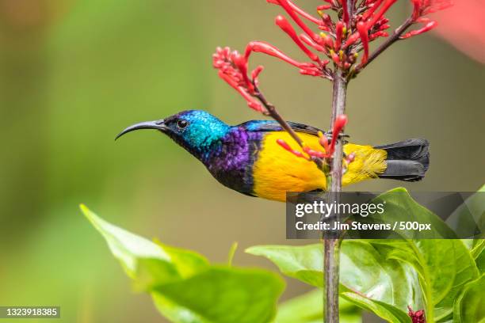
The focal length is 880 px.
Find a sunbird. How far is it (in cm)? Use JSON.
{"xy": [275, 165], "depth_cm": 30.3}
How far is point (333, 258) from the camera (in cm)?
20.0
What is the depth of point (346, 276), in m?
0.231
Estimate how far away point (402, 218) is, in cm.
20.5
